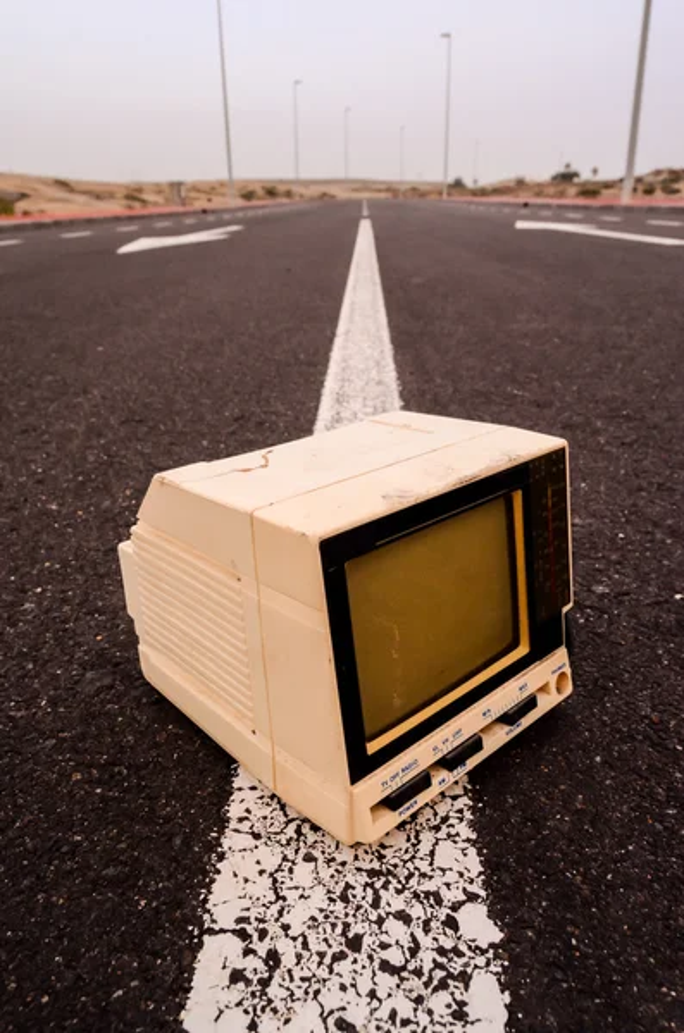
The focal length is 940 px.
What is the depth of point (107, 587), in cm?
62.7
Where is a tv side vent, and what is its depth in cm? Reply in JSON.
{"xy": [193, 618], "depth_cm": 47.5}
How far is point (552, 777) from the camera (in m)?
0.458
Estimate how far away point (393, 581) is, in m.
0.423
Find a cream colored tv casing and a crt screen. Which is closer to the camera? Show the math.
Cream colored tv casing: at (274, 605), depth ≈ 40.2 cm
Crt screen: at (431, 612), depth ≈ 44.7 cm
Compare the depths: 40.2 < 44.7
Closer to the camera: cream colored tv casing
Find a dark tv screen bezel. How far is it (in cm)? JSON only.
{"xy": [342, 608], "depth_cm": 38.6}
